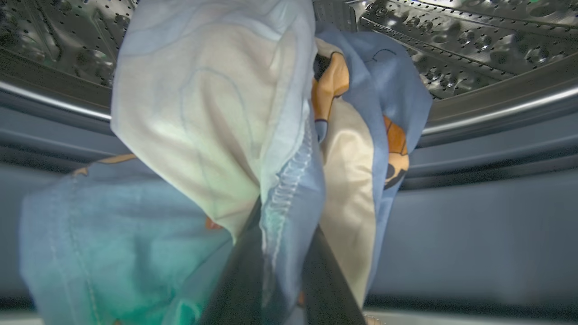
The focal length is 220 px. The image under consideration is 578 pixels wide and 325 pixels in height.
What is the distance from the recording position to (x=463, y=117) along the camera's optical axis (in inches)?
4.30

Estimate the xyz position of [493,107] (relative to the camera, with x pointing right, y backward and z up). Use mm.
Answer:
(98, -102, 24)

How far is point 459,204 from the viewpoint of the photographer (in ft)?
0.322

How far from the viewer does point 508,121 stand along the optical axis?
0.097 meters

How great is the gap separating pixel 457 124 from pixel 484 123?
0.036 ft

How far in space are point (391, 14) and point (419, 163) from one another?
26.3 cm

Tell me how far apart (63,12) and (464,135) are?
318 mm

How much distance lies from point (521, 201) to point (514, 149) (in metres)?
0.023

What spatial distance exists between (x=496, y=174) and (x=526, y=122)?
1.06 inches

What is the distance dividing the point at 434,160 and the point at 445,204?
0.023 m

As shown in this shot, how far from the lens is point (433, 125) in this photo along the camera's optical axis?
0.116m

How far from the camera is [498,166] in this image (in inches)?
3.74

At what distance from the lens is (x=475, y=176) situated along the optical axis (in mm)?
98

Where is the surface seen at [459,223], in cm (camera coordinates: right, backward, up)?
(7.6, -9.7, -2.9)

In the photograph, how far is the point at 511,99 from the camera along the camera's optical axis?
0.097 m

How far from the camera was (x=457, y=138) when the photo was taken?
109 millimetres

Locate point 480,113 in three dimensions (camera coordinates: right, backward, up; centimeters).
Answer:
(9.4, -10.5, 2.2)

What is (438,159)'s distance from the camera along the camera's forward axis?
0.110m
